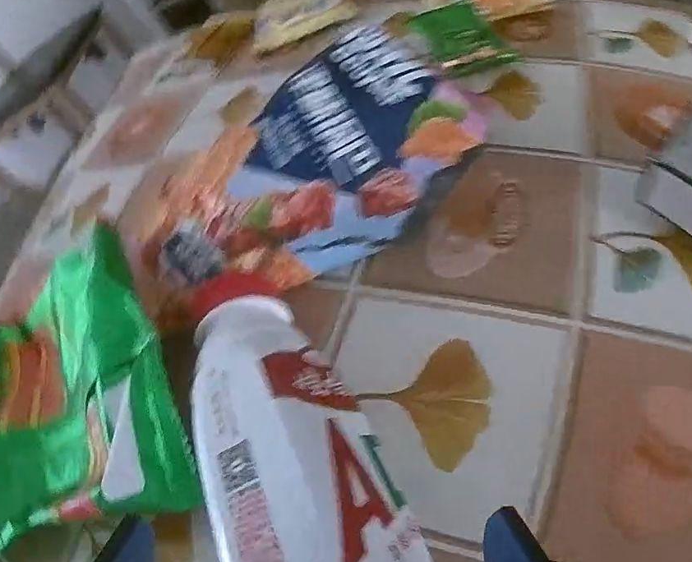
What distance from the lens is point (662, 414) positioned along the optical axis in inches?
6.29

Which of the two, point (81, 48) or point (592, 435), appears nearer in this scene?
point (592, 435)

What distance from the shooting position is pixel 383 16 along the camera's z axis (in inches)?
15.21

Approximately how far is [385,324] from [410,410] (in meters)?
0.042

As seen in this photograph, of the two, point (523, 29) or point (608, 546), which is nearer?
point (608, 546)

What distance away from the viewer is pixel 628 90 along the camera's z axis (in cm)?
26.2

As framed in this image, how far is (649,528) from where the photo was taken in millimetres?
138

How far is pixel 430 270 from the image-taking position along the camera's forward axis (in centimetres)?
22.8

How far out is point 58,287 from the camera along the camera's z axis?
254 millimetres

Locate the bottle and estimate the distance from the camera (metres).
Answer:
(320, 530), 0.117 metres

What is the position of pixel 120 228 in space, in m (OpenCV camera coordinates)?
(-0.156, -0.043, 0.331)

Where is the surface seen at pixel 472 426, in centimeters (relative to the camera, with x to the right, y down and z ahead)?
(4.8, 5.3, 18.1)

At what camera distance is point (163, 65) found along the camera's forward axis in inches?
18.91

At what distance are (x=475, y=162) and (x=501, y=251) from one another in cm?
6.1

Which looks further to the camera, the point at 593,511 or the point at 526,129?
the point at 526,129

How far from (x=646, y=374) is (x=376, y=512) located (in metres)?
0.122

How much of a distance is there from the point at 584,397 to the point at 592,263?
6.3 cm

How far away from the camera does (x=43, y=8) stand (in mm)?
1327
